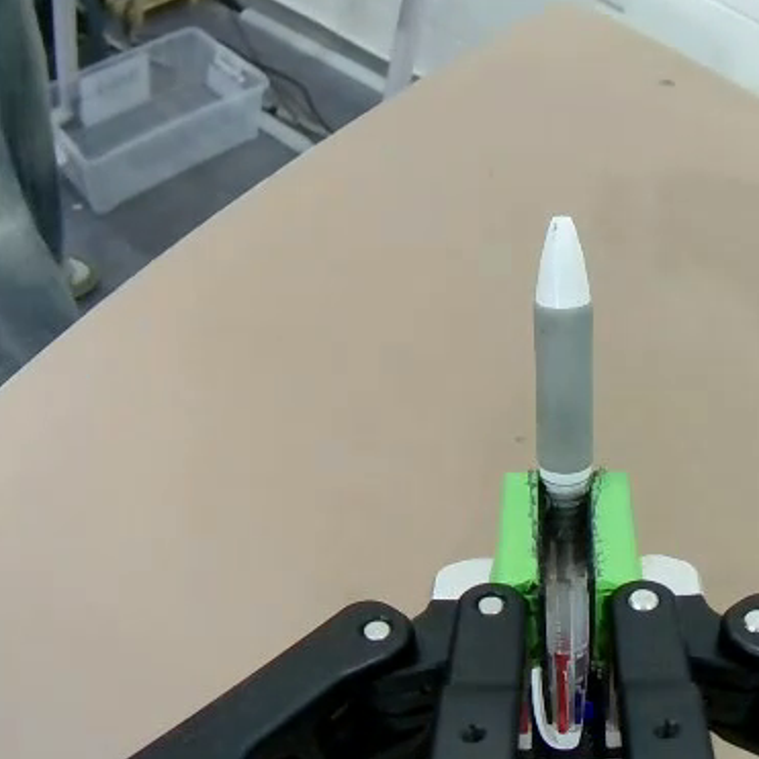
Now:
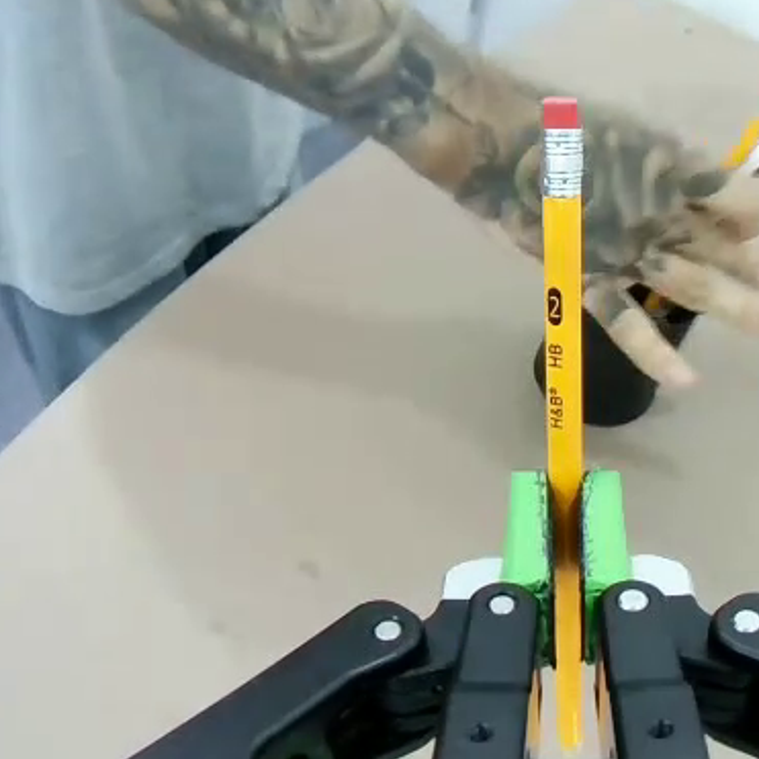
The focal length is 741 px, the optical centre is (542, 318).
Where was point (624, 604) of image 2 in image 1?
on the gripper
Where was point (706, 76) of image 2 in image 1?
[690, 157]
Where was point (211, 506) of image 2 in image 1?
out of view
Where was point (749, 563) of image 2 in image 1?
out of view
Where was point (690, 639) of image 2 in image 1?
on the gripper
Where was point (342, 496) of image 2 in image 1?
out of view
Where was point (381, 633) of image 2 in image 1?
on the gripper
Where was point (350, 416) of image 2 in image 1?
out of view
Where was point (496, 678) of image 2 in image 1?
on the gripper
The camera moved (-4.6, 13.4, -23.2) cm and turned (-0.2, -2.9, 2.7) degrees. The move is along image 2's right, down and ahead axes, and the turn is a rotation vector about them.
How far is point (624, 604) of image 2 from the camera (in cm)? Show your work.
Same point in image 1: it moves with the camera, so can't triangulate
Depth by eye: about 10.1 cm
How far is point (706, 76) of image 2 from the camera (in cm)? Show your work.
Same point in image 1: (690, 157)
Lens distortion: too large to triangulate
Depth by eye: about 76.2 cm
